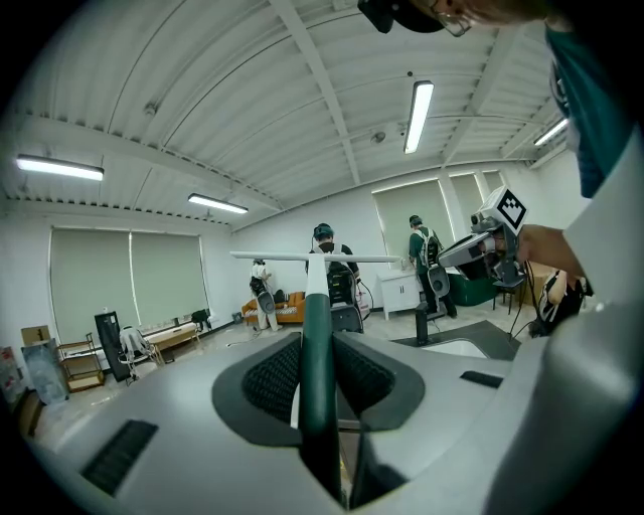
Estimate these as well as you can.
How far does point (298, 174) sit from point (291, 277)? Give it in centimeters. Around 251 centimetres, point to point.
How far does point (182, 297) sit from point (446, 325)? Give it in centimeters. Around 557 centimetres, point to point.
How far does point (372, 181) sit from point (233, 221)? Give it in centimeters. Around 423 centimetres, point to point.
